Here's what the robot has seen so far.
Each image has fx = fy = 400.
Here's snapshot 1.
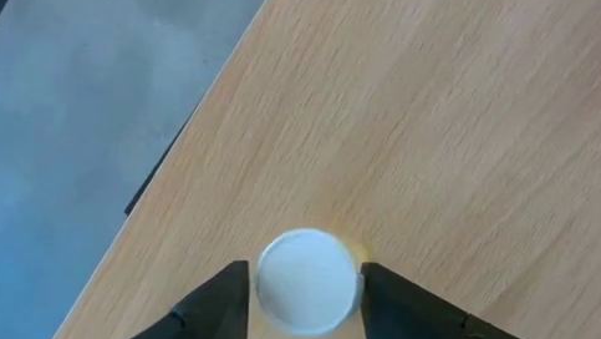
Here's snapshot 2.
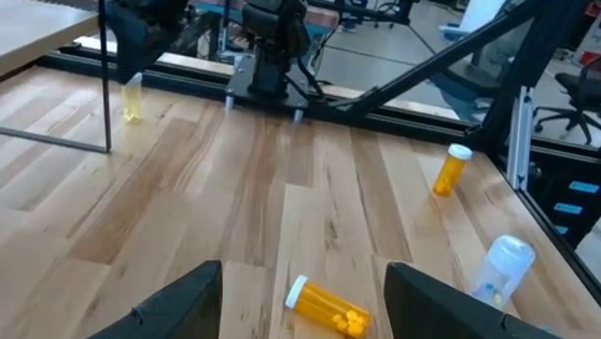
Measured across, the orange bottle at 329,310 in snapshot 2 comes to 2.5 cm.
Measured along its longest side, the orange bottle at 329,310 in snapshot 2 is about 6.3 cm.
